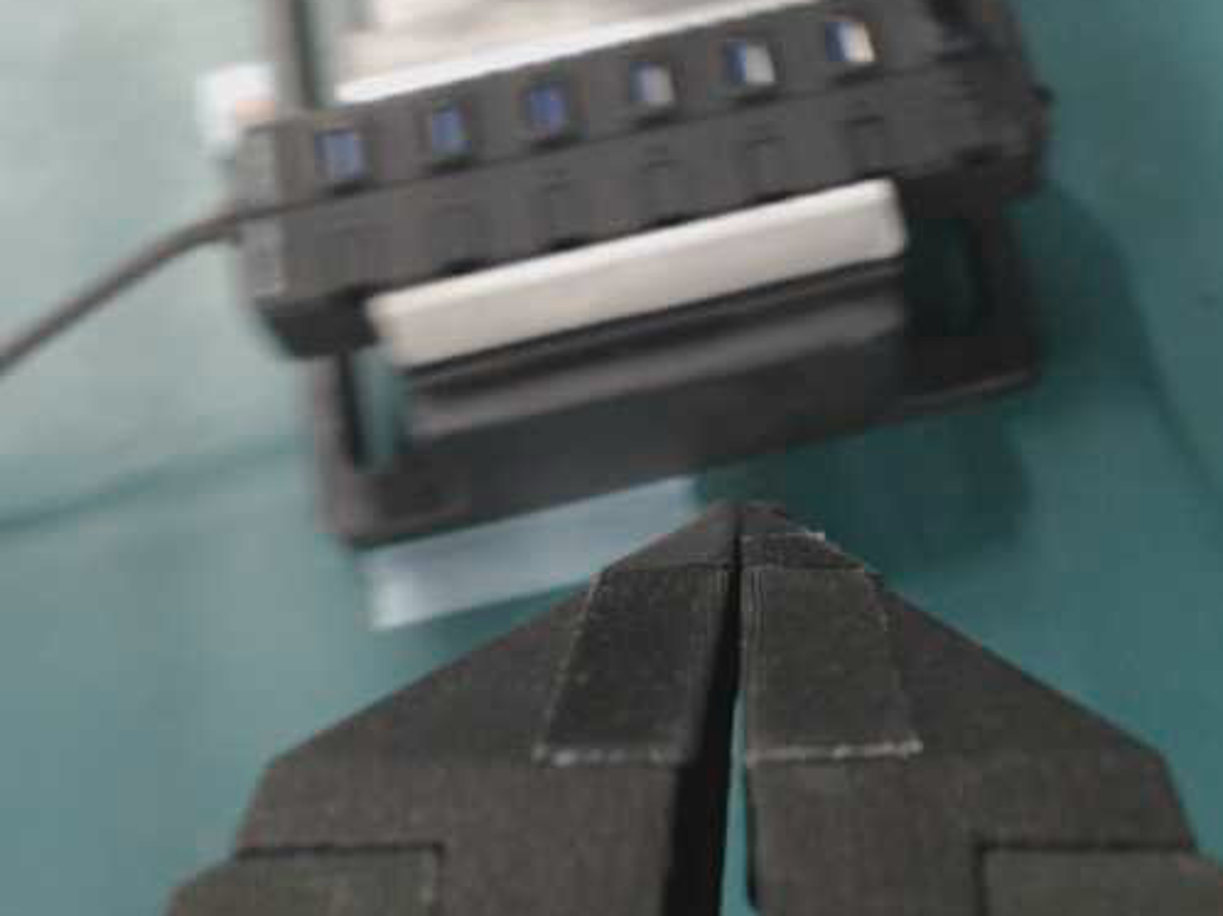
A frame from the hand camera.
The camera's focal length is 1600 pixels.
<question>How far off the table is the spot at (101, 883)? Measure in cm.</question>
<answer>0.0 cm.</answer>
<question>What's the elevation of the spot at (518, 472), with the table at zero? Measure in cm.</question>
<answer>2.3 cm.</answer>
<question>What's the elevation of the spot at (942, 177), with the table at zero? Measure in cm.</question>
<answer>4.9 cm.</answer>
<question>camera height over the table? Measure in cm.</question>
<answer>32.5 cm.</answer>
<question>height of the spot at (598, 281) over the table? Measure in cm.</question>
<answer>5.6 cm.</answer>
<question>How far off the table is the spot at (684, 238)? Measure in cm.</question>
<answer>5.5 cm.</answer>
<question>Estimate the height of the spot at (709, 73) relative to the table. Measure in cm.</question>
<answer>5.5 cm.</answer>
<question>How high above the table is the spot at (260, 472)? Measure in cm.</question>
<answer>0.0 cm.</answer>
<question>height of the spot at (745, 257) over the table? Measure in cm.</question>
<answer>5.6 cm.</answer>
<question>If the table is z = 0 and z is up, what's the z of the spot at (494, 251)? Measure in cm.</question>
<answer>5.7 cm.</answer>
